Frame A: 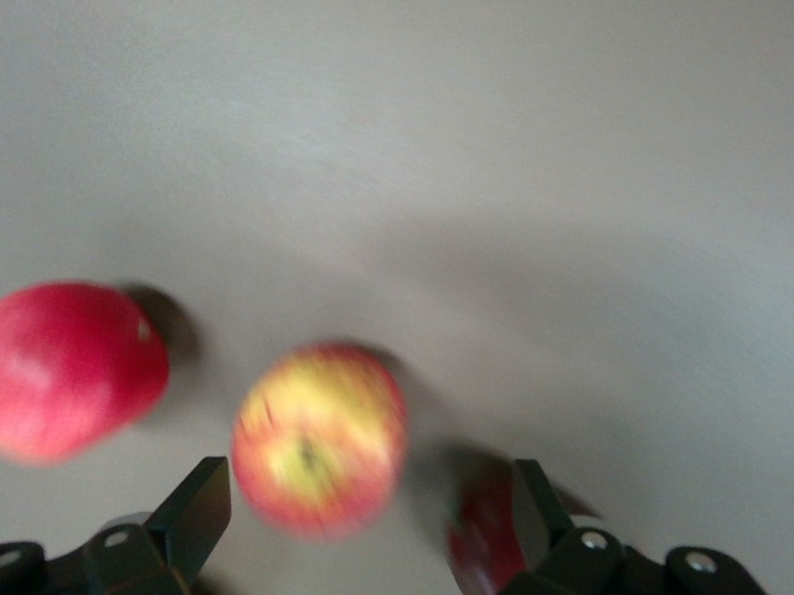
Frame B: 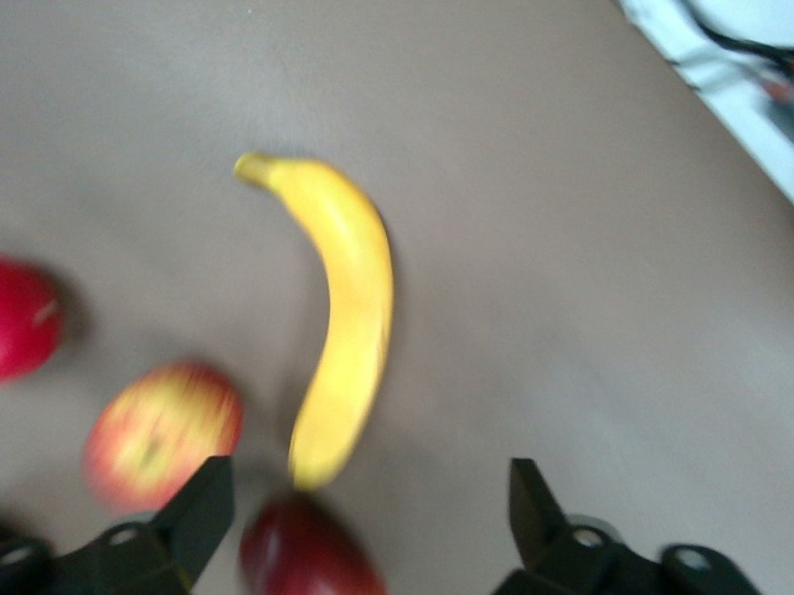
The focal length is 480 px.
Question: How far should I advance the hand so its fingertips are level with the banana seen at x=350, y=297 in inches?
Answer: 3.7 in

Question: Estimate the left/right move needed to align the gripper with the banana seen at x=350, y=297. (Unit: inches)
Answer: left: 0.6 in

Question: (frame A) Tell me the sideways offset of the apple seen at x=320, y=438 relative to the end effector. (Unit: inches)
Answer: left: 0.8 in

